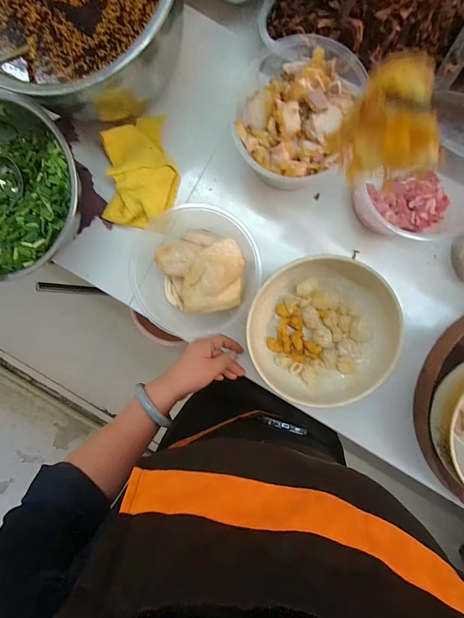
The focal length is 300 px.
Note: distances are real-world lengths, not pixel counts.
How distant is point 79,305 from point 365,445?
4.257 ft

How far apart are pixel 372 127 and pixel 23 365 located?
5.416 ft

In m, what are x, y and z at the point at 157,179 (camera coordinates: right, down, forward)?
(-0.112, -0.196, 0.446)

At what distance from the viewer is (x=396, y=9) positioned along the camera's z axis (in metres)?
0.382

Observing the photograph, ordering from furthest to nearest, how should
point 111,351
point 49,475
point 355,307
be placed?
point 111,351 → point 355,307 → point 49,475

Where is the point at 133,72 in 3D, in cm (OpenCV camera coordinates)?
(-12.8, -30.8, 38.5)

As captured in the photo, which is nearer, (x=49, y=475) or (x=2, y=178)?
(x=49, y=475)

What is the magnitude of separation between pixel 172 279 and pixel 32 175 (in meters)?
0.296

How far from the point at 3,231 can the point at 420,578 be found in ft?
1.858

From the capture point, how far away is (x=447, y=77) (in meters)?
0.397

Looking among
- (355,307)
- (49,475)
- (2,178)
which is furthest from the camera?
(2,178)

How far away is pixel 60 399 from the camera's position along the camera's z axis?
1298 millimetres

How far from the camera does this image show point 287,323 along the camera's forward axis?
0.452 meters

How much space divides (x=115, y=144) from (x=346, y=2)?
1.201 ft

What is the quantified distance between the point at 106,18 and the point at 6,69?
13.4 cm

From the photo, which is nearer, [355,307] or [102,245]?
[355,307]

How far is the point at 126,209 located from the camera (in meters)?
0.467

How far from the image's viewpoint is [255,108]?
37.3cm

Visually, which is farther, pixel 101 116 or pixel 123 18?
pixel 101 116

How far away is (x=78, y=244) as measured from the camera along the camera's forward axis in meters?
0.496

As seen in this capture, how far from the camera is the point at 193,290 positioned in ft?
1.281

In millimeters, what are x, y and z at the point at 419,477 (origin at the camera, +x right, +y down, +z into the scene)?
(298, 267, 469)

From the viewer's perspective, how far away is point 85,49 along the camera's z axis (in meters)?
0.362
